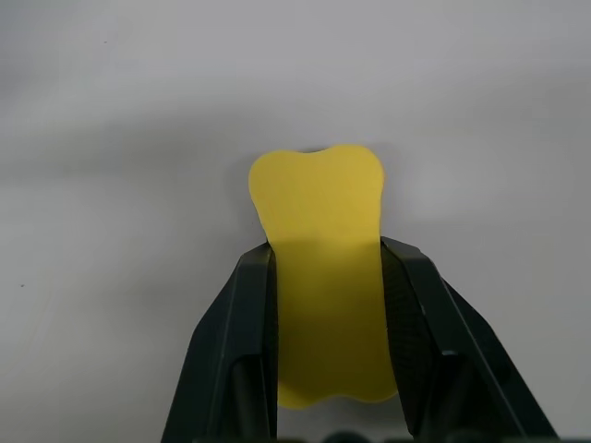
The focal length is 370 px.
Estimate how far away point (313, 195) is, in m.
0.09
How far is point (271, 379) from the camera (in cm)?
6.5
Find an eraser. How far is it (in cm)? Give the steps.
Position in the image: (319, 198)
Endpoints: (314, 151), (334, 395)
Apparent size = sqrt((334 - 314)^2 + (395 - 151)^2) = 245 px
Physical size ≈ 6.1 cm
Depth = focal length * physical size / apparent size = 370 * 6.1 / 245 = 9.2 cm
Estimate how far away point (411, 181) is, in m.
0.11
